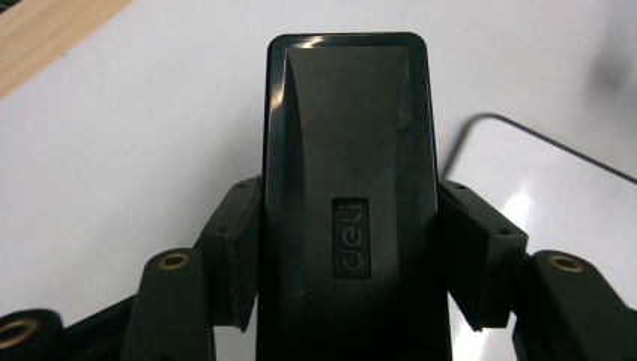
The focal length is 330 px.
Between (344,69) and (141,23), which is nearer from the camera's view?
(344,69)

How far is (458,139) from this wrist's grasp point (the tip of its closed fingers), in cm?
12.1

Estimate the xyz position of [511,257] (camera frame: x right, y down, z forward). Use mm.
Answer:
(37, 15, 62)

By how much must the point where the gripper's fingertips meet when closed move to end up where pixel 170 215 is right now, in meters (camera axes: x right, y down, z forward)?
(-0.088, 0.011, 0.059)

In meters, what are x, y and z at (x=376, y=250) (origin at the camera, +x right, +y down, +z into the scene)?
(0.013, 0.016, 0.075)

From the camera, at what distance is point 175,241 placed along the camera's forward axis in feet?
0.546

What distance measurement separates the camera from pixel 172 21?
23.1cm

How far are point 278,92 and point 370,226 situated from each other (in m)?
0.043

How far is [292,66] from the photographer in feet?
0.295

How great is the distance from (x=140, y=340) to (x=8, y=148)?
20.9cm

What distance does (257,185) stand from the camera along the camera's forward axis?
8.6cm

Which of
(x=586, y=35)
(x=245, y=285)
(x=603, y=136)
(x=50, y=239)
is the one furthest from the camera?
(x=586, y=35)

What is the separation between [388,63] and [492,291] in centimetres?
6.1

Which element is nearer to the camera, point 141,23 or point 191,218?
point 191,218

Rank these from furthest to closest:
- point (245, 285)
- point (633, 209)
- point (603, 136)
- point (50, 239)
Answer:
point (603, 136) → point (633, 209) → point (50, 239) → point (245, 285)

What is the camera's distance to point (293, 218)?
77 mm

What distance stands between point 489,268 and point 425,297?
0.052 ft

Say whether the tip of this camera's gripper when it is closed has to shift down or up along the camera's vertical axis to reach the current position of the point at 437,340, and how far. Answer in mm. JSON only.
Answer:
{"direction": "down", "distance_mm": 27}

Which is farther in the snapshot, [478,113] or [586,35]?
[586,35]

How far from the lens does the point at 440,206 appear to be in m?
0.079

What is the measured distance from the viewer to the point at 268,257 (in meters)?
0.076

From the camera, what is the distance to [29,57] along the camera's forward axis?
215mm

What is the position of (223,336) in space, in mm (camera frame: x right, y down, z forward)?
(-44, 71, 149)

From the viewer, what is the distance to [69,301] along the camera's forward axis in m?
0.152

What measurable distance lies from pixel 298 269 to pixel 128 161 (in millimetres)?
154

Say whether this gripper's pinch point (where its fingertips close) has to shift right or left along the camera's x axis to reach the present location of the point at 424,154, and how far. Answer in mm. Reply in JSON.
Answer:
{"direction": "right", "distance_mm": 17}
